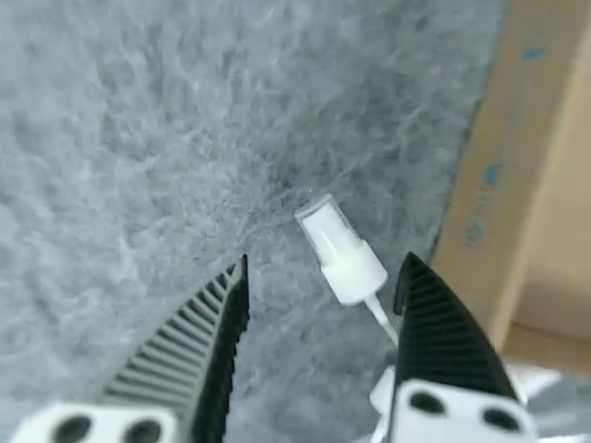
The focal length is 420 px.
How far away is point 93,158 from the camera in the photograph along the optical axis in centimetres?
16.0

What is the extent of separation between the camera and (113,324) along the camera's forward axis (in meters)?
0.169

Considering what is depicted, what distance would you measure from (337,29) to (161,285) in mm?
122

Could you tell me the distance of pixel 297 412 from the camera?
0.180m

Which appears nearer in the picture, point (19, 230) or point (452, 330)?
point (452, 330)

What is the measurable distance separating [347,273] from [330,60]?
0.273 ft

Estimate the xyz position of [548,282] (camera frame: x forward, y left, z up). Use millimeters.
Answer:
(191, -116, -26)

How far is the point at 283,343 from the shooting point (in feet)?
0.575

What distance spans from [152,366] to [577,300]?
0.192 metres

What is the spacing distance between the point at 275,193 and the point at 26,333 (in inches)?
4.50

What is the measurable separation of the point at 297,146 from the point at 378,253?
0.181 ft

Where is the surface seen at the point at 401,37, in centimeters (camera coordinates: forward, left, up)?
(16.2, -4.1, 7.3)

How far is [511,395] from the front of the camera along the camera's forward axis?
0.267 ft

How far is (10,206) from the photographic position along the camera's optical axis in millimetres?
159

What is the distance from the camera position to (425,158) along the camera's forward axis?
16.9 centimetres

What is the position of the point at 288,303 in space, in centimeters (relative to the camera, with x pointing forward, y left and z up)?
(17.3, 0.3, -3.2)

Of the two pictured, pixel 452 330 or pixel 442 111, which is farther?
pixel 442 111

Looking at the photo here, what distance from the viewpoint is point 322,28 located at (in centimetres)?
16.0

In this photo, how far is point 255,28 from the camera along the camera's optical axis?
0.158 meters

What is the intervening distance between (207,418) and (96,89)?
0.424 feet
